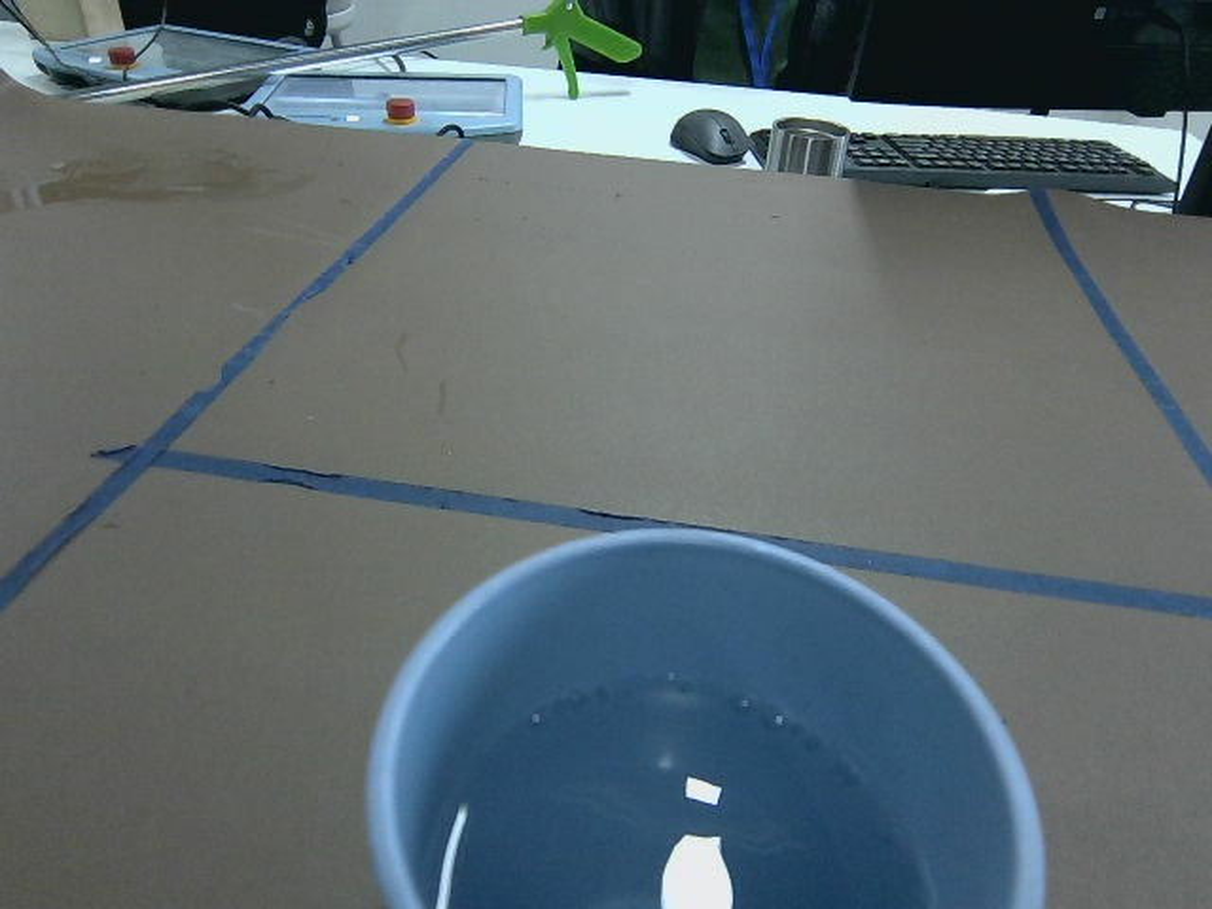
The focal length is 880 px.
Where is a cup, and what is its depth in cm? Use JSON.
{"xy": [654, 718], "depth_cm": 15.6}
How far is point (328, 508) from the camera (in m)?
0.300
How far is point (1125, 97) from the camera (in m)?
0.687
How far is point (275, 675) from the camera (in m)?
0.242
